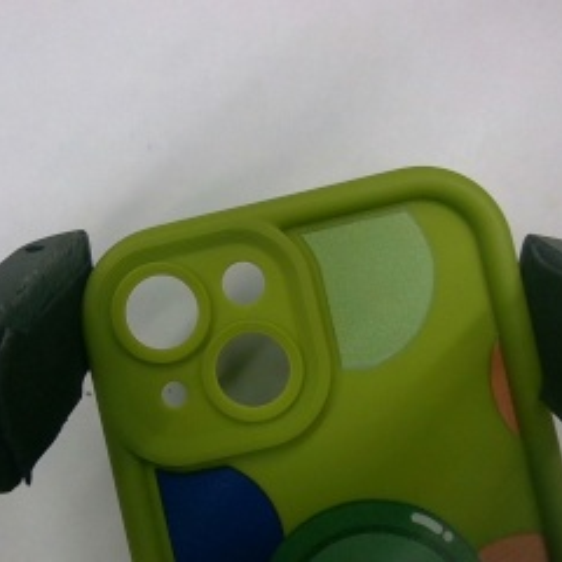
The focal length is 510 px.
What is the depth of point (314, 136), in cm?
15.0
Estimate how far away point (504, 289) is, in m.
0.08
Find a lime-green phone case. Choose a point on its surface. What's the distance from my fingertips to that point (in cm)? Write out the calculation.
Where the fingertips would meet: pixel (311, 290), depth ≈ 11.2 cm
Lime-green phone case: pixel (326, 422), depth ≈ 8.6 cm
Forward = object depth - fingertip depth = 8.6 - 11.2 = -2.6 cm
Right of the fingertips ≈ 0.0 cm
Down from the fingertips ≈ 2.2 cm
Distance = √(forward² + right² + down²) = √((-2.6)² + 0.0² + 2.2²) = 3.4 cm
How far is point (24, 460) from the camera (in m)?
0.07
